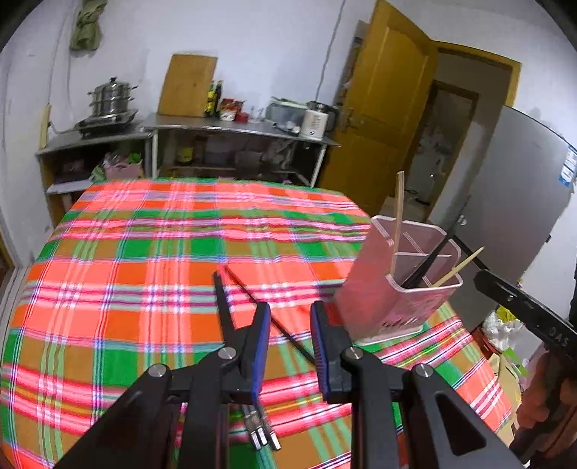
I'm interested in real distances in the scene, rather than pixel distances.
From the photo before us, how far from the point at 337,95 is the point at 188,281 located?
1.89m

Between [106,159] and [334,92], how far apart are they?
1672 millimetres

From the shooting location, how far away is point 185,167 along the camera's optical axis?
4.549ft

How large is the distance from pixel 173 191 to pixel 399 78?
5.776 feet

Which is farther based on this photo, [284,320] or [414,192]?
[414,192]

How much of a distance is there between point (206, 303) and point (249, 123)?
1385mm

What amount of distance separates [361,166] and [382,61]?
0.86 metres

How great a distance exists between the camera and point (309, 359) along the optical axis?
0.24 m

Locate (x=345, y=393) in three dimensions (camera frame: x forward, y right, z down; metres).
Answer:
(0.062, 0.019, 0.051)

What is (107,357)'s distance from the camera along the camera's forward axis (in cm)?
16.6

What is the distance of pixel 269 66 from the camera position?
4.328 feet

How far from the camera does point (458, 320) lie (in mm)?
341

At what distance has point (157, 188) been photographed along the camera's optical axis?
0.48m

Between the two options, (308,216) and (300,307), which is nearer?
(300,307)

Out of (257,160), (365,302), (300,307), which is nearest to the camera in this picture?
(365,302)

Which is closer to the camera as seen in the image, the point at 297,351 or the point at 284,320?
the point at 297,351

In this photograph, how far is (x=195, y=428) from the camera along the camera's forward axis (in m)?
0.04

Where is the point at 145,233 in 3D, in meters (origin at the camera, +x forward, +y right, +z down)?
(0.332, -0.236, -0.004)

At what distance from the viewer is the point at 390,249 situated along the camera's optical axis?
227 millimetres

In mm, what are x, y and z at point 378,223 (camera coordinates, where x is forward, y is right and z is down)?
(259, 105, -14)

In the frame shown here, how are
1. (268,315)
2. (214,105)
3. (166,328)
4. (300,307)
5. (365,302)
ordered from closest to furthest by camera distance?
1. (268,315)
2. (166,328)
3. (365,302)
4. (300,307)
5. (214,105)

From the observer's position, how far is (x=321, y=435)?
6.59 inches

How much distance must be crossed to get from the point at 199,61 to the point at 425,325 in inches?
65.96
